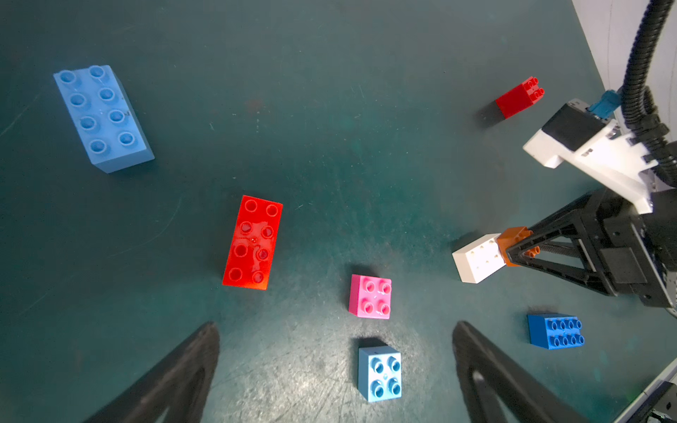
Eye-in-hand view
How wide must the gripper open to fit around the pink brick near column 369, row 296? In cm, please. 3.5cm.
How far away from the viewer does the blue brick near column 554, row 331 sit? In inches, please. 10.9in.
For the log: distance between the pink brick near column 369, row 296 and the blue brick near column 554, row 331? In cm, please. 24.9cm.
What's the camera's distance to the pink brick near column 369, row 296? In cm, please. 20.1cm.
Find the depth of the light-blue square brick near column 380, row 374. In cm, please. 19.2cm.
